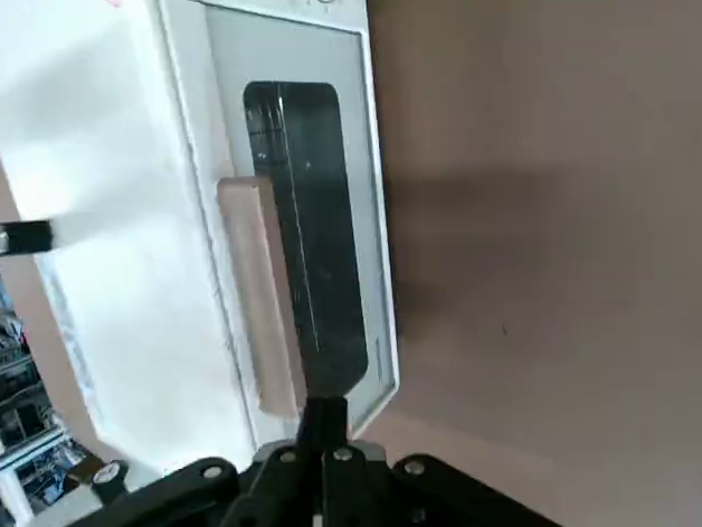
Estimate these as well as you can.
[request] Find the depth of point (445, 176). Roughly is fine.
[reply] about 34 centimetres
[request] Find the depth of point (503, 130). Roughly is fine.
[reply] about 31 centimetres
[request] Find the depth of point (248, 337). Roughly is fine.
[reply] about 23 centimetres
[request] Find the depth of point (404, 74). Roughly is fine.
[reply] about 34 centimetres
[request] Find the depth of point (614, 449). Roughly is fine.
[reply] about 33 centimetres
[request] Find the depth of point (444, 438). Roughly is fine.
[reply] about 43 centimetres
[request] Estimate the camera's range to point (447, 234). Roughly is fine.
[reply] about 36 centimetres
